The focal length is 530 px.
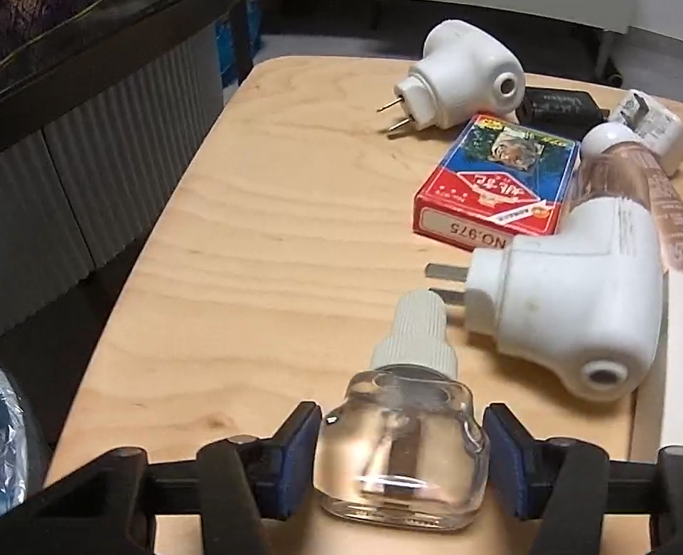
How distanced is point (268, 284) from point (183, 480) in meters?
0.128

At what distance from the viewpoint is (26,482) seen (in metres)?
0.277

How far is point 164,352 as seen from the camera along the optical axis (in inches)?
7.76

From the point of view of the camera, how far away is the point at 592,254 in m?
0.156

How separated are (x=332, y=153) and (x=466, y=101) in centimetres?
7.8

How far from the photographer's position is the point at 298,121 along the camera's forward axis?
311mm

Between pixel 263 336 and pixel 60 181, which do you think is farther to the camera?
pixel 60 181

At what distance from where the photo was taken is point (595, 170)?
0.787 feet

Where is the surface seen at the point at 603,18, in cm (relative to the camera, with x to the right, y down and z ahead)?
(57.9, -60.3, 100.1)

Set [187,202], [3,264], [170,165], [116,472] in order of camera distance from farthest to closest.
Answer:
[170,165] → [3,264] → [187,202] → [116,472]

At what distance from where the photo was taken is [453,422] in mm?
135

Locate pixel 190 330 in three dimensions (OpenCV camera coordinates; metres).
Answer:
(-0.060, 0.020, 0.204)

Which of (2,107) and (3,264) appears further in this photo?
(3,264)

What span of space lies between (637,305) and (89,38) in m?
0.340

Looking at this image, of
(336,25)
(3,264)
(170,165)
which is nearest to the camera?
(3,264)

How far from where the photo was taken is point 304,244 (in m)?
0.236

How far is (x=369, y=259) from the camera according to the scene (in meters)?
0.227

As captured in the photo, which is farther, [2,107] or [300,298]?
[2,107]

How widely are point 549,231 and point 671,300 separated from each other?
6.3 cm

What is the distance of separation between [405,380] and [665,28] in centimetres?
180.5

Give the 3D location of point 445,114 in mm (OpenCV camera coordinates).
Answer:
(55, -89, 276)

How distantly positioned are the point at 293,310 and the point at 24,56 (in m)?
0.254

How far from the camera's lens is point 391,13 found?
4.843 ft
